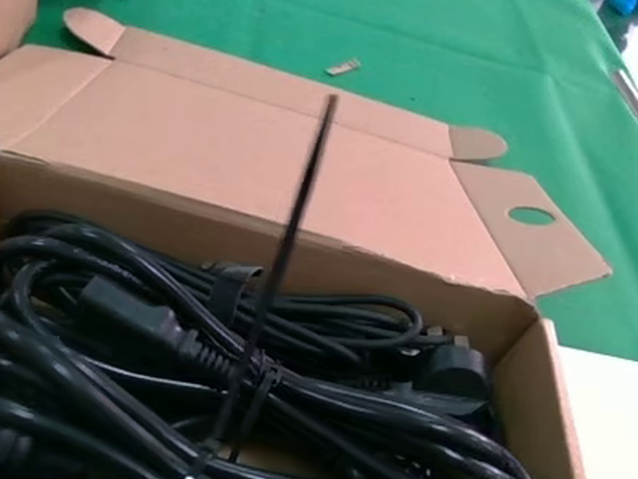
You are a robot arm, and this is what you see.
- the point at (420, 446) distance to camera: 207 millimeters
- the point at (16, 158) distance to camera: 244 millimeters
- the point at (79, 171) distance to camera: 251 millimeters
- the point at (335, 331) distance to camera: 259 millimeters
- the point at (286, 135) distance to camera: 377 millimeters
